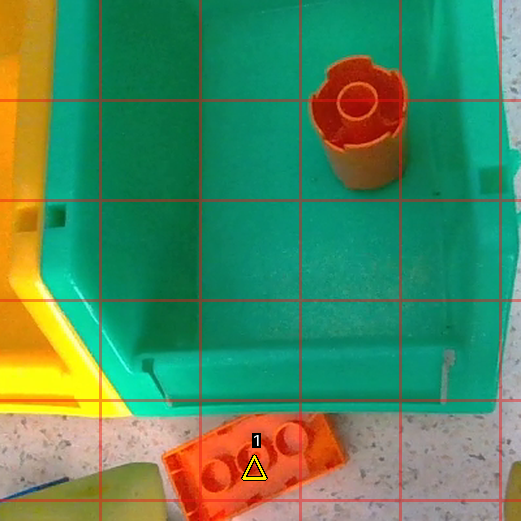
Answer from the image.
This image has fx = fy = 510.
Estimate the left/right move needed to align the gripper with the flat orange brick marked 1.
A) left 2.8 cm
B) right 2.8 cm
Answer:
A)
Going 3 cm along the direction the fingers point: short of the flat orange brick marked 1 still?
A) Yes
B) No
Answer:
A)
